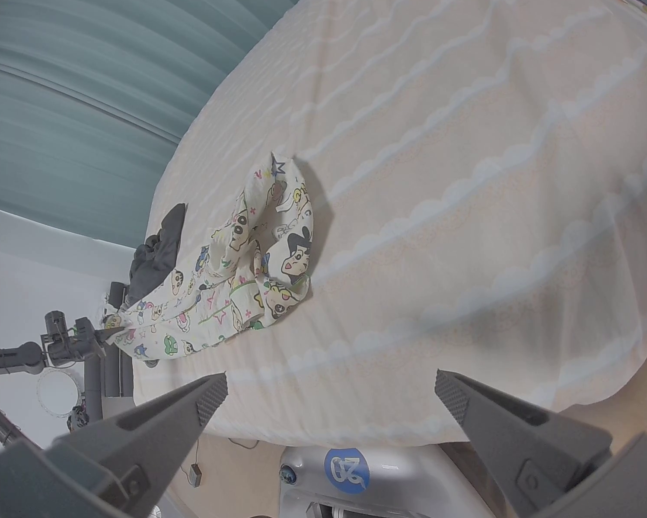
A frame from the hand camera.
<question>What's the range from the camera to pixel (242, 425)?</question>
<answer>25.5 centimeters</answer>
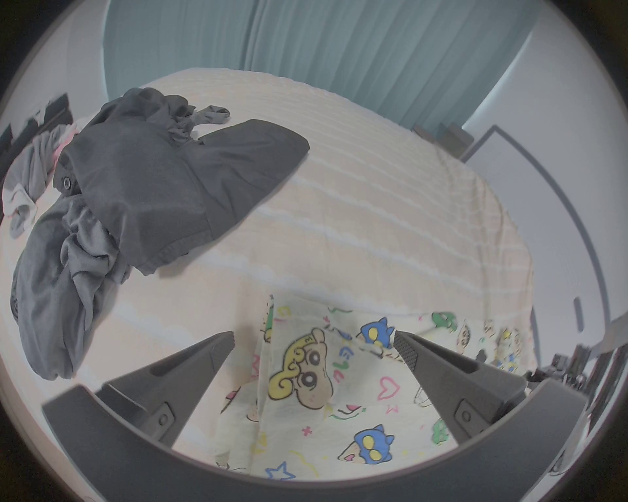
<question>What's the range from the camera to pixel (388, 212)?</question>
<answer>27.4 centimeters</answer>
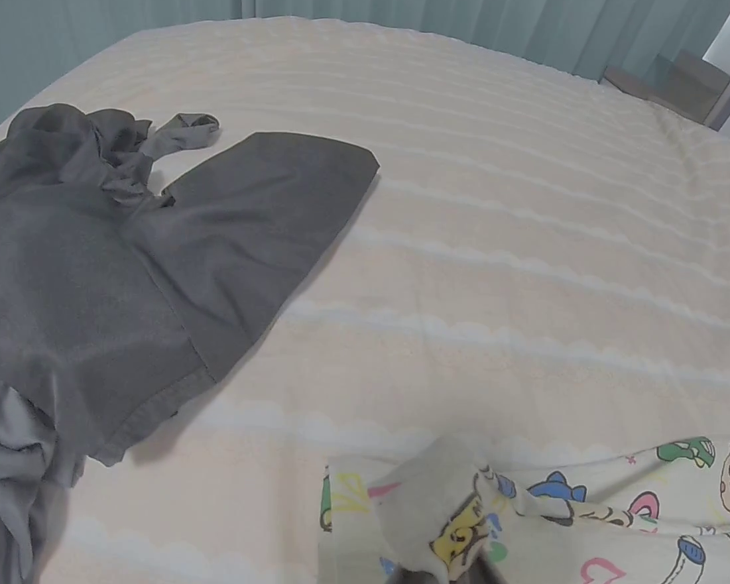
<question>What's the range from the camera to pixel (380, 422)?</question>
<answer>17.4 centimeters</answer>
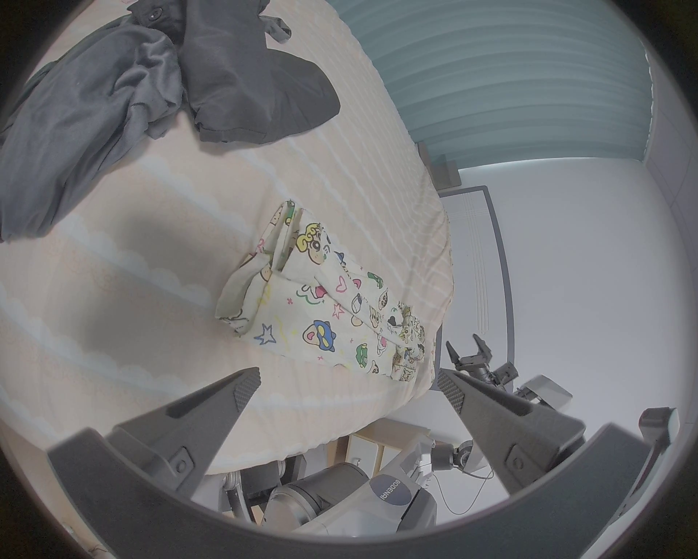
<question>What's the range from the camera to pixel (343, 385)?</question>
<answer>28.1 centimeters</answer>
